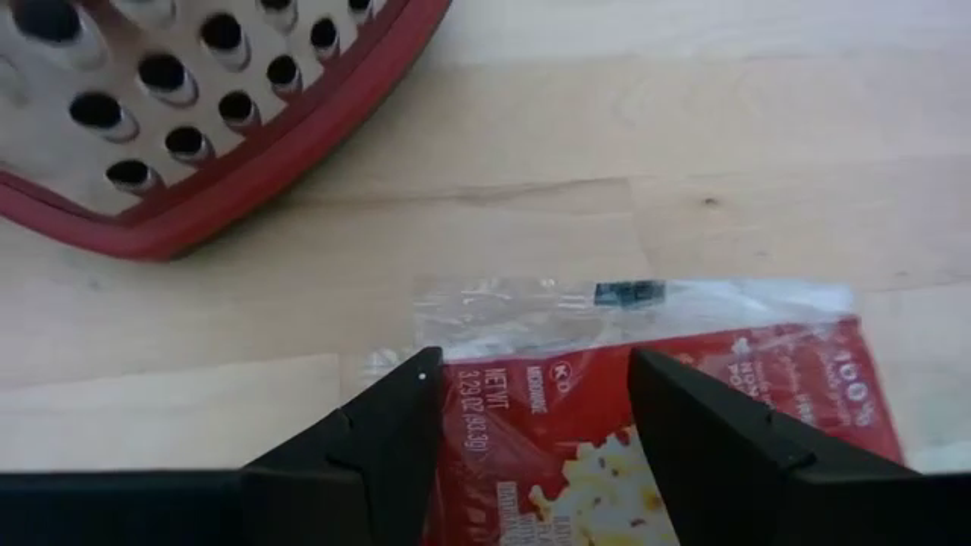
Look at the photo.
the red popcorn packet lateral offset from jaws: Right: 0.002 m.
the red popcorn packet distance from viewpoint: 0.107 m.
